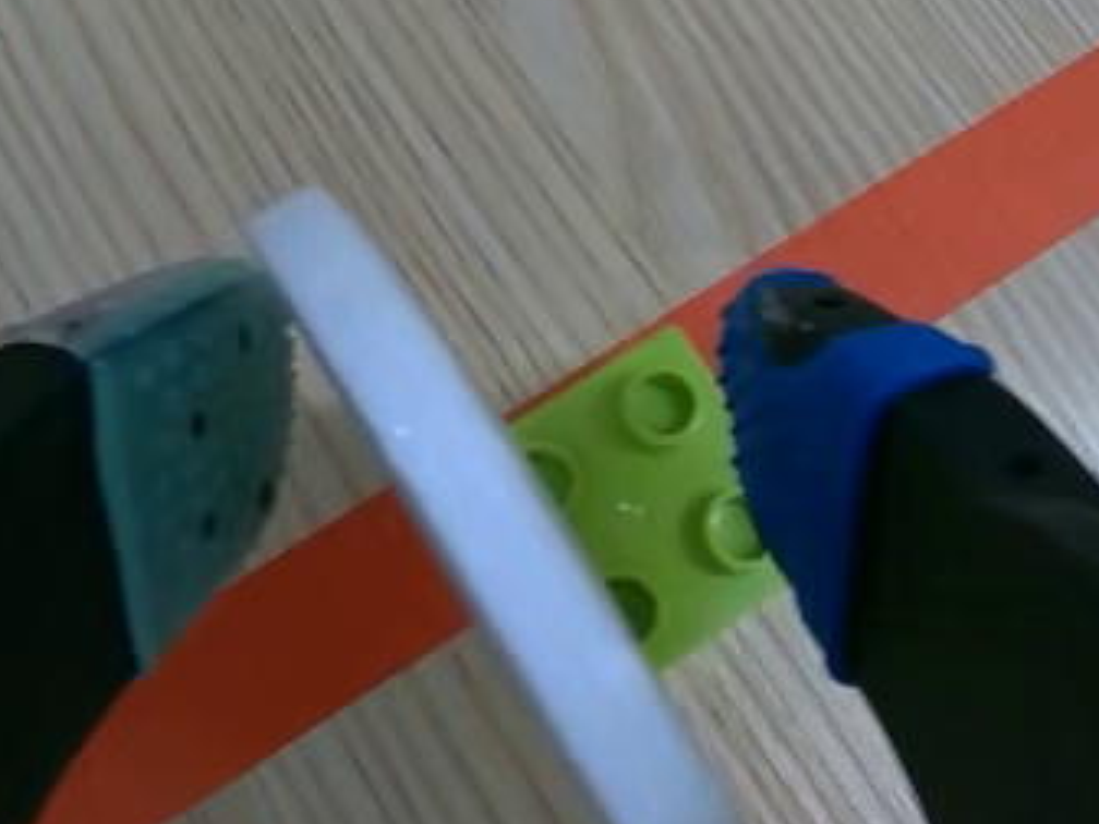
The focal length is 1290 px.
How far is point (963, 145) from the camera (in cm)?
17.7
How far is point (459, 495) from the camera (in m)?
0.074
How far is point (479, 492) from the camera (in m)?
0.075
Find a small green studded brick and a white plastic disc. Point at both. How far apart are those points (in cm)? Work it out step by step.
Small green studded brick: pixel (655, 485), depth ≈ 15.4 cm
White plastic disc: pixel (508, 586), depth ≈ 7.3 cm
Gap in the image plane ≈ 1.3 cm
Depth gap = 15.4 - 7.3 = 8.1 cm
Straight-line distance = √(gap in the image plane² + depth gap²) = √(1.3² + 8.1²) = 8.2 cm
